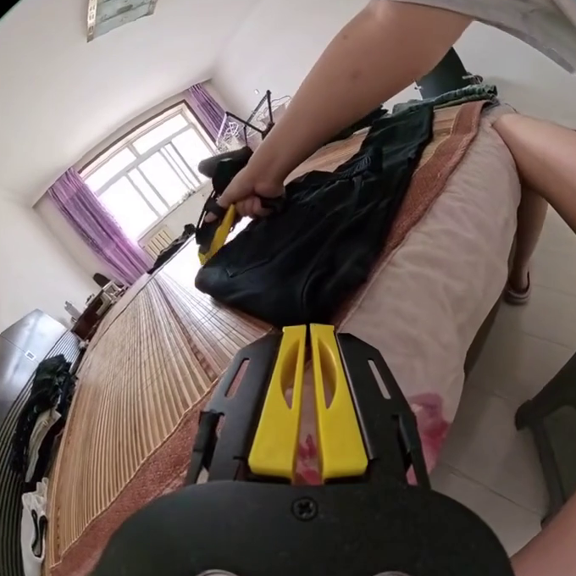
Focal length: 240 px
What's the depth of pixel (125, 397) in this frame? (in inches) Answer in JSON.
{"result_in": 19.0}
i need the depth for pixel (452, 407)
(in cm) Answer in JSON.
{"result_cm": 28.2}
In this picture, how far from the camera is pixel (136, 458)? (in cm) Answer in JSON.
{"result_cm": 28.7}
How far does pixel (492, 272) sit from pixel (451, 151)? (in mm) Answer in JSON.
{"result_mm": 366}
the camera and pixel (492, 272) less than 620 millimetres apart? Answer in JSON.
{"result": true}
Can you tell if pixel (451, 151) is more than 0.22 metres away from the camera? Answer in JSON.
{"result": true}
